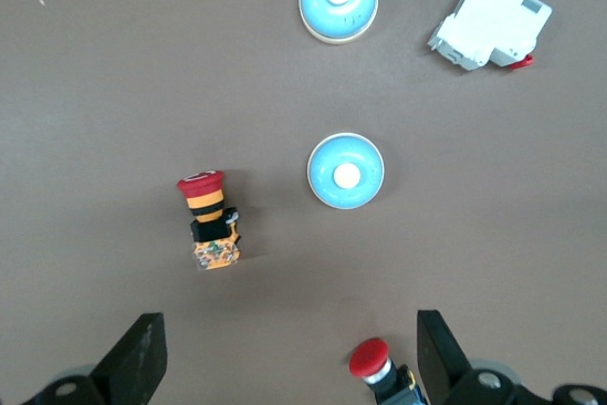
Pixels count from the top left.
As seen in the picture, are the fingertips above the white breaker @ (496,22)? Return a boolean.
false
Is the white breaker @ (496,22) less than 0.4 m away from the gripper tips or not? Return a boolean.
true
